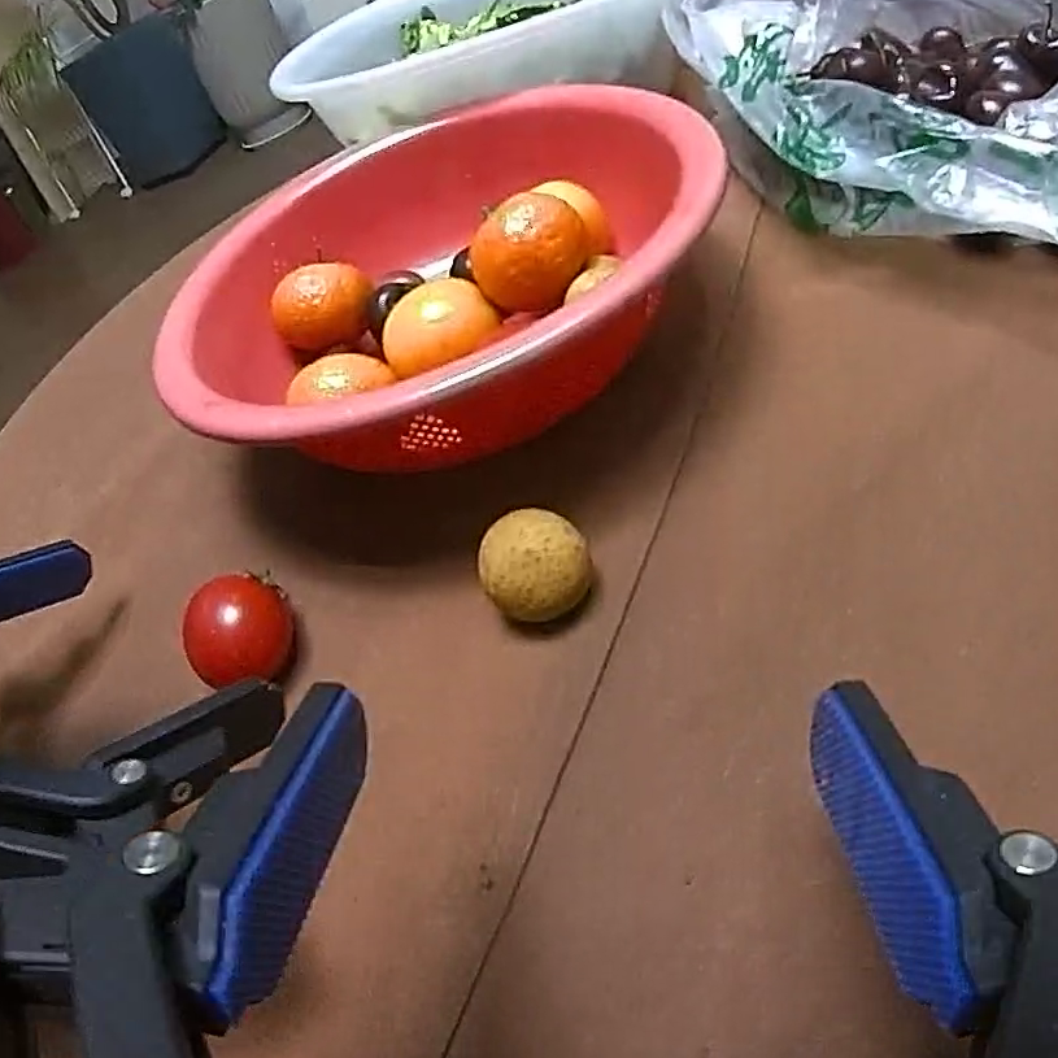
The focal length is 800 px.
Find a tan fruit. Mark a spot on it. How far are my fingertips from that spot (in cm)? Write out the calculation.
Where the fingertips would meet: pixel (592, 708), depth ≈ 12.9 cm
Tan fruit: pixel (535, 566), depth ≈ 18.6 cm
Forward = object depth − fingertip depth = 18.6 − 12.9 = 5.7 cm
Right of the fingertips ≈ -1.3 cm
Down from the fingertips ≈ -1.8 cm
Total distance = √(forward² + right² + down²) = √(5.7² + (-1.3)² + (-1.8)²) = 6.1 cm
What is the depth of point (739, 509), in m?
0.21
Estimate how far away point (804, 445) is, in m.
0.22
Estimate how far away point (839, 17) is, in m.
0.28
